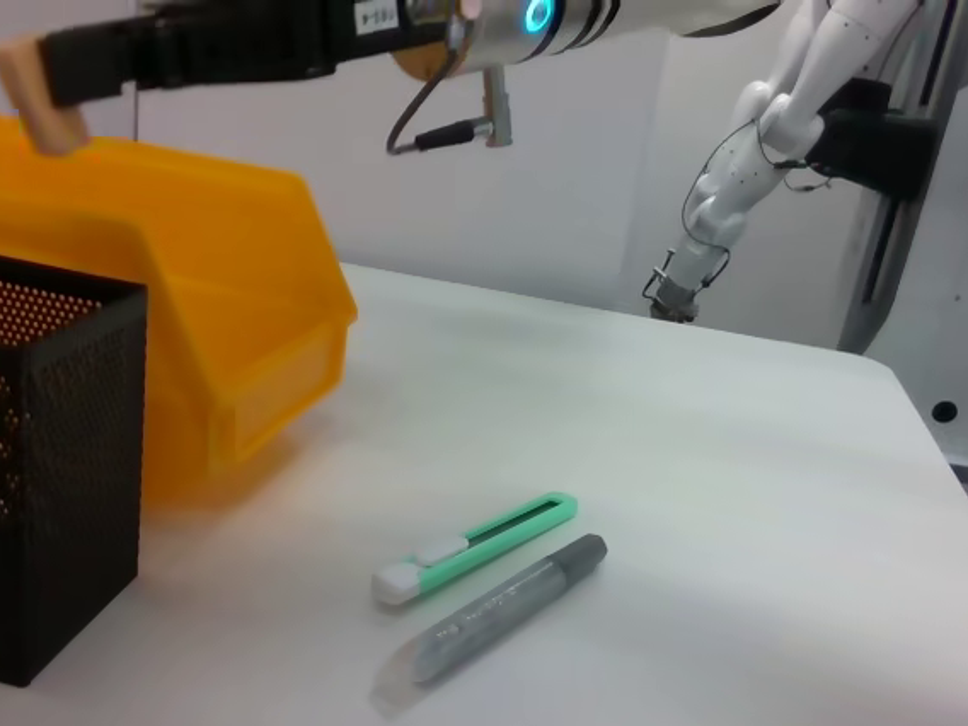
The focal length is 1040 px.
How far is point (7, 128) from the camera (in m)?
0.518
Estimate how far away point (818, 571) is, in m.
0.446
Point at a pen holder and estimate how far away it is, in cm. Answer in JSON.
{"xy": [4, 462], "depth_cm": 28.7}
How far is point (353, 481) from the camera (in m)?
0.470
